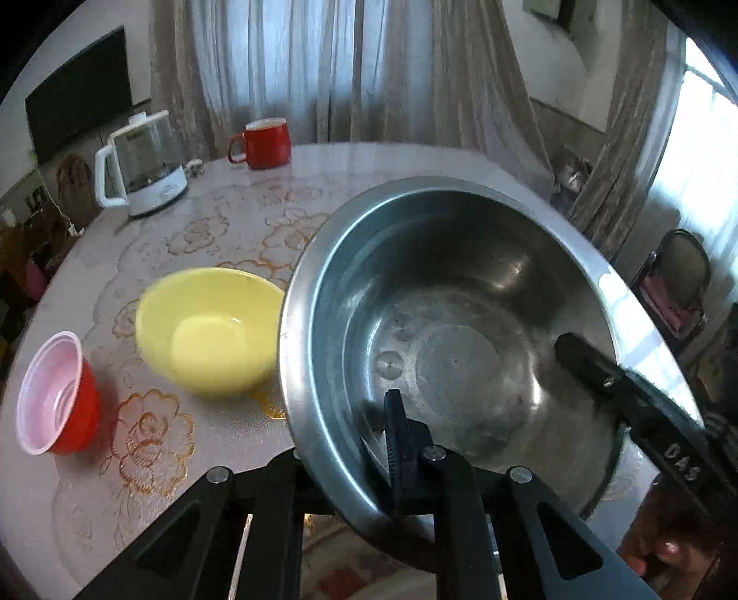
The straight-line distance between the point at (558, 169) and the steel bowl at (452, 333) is 102 inches.
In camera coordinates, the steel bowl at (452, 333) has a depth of 6 inches.
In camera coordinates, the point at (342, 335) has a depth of 5 inches.
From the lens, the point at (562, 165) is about 66 inches away.
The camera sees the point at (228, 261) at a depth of 11 inches.
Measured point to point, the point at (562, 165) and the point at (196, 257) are 104 inches apart.
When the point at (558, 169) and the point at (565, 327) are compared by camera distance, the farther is the point at (558, 169).
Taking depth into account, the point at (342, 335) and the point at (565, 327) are 5 inches apart.
